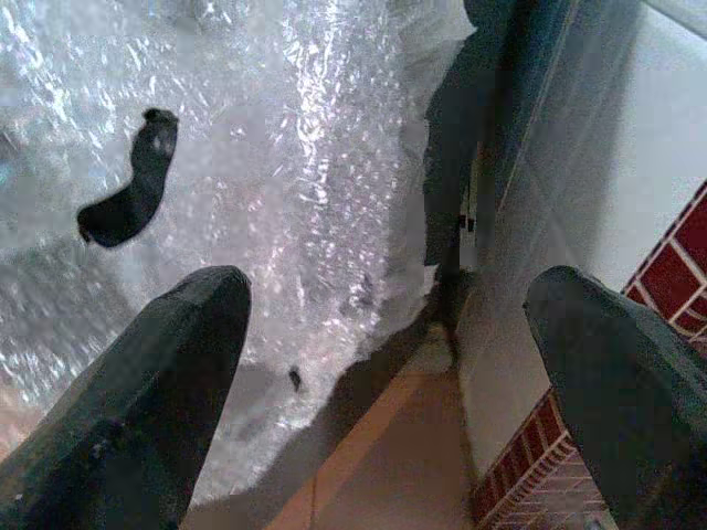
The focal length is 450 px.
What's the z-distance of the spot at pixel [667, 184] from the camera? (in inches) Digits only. 13.4
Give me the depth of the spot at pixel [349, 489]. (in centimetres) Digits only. 77.0
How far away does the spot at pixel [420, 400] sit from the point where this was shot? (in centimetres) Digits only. 86.6
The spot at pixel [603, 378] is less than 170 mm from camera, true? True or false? true
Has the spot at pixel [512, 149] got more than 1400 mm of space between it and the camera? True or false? false
